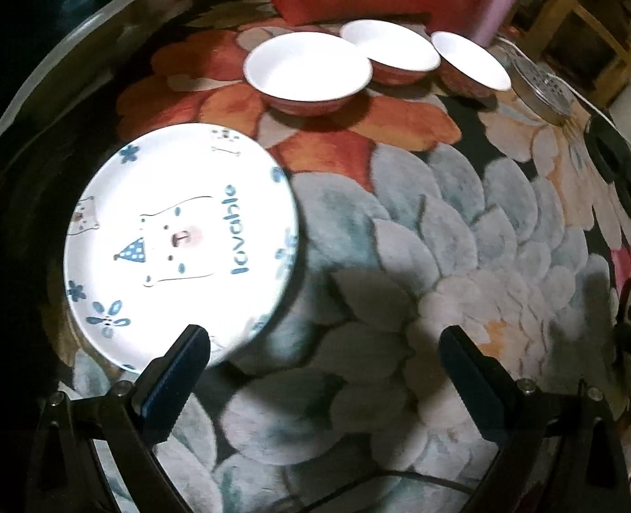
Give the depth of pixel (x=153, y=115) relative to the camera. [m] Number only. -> 0.233
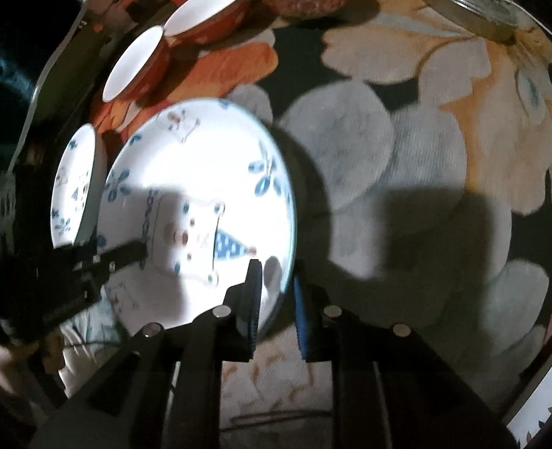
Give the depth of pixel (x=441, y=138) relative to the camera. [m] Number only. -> 0.115
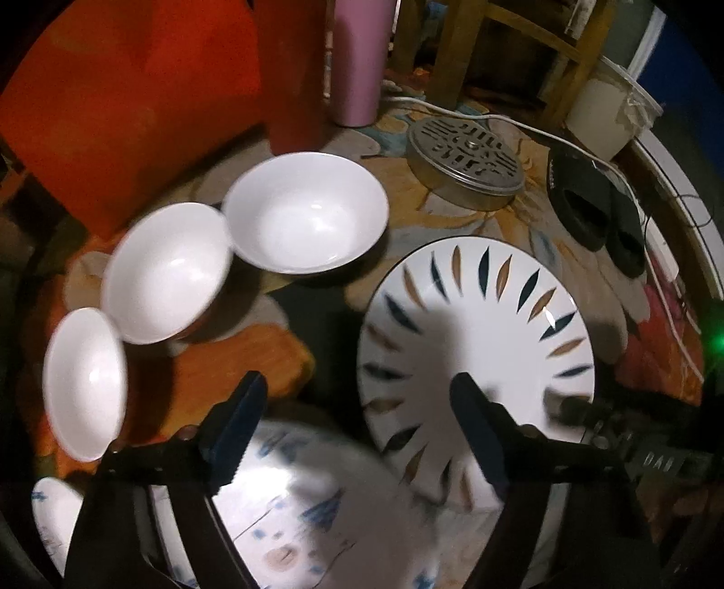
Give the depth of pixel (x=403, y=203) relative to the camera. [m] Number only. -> 0.251
